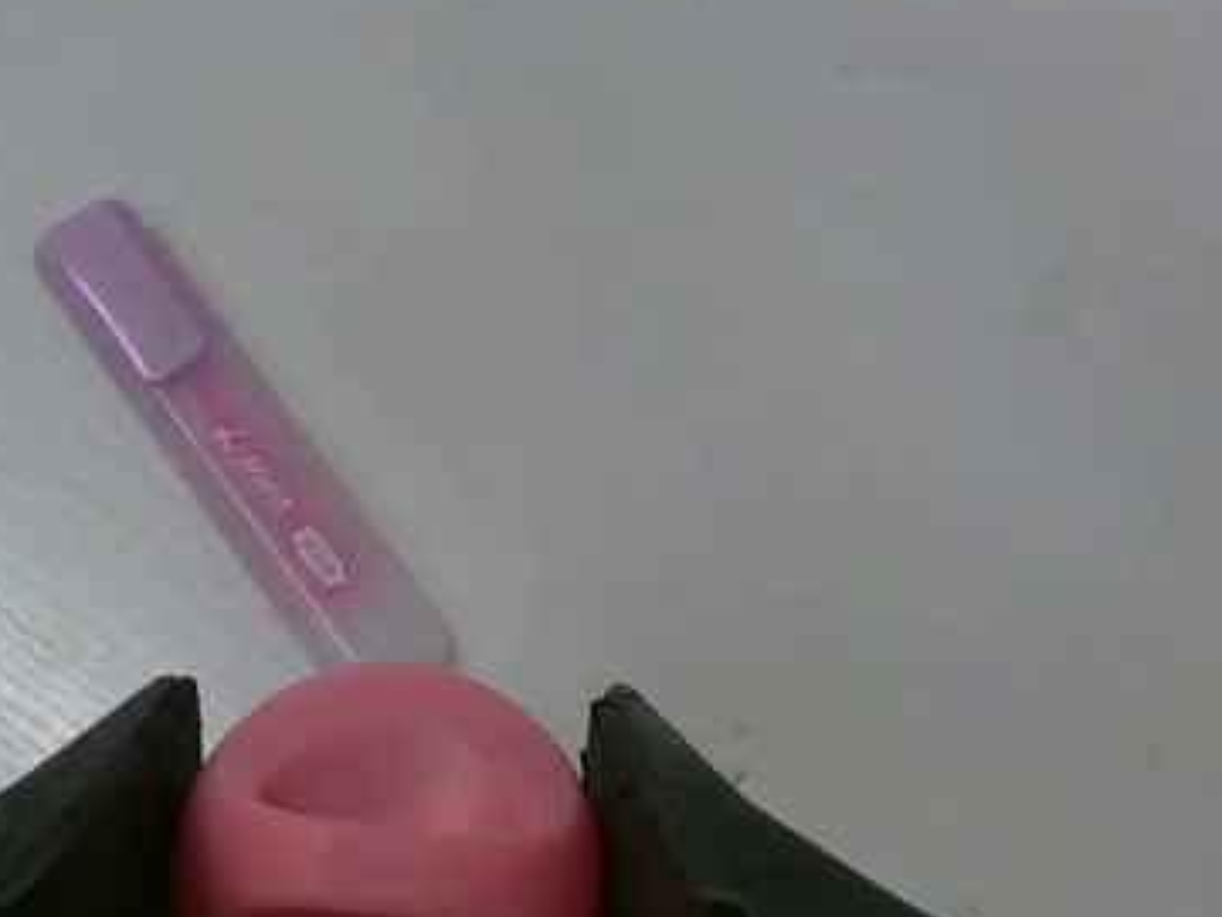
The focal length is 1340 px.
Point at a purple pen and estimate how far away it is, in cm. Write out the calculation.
Pixel: (303, 538)
Edges: (191, 485), (287, 415)
Size in pixels = √((287 − 191)² + (485 − 415)²) = 119 px
True size ≈ 2.3 cm
Depth = focal length × true size ÷ size in pixels = 1340 × 2.3 ÷ 119 = 25.9 cm
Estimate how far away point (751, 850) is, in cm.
9.6
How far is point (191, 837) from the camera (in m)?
0.125
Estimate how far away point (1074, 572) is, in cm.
25.7
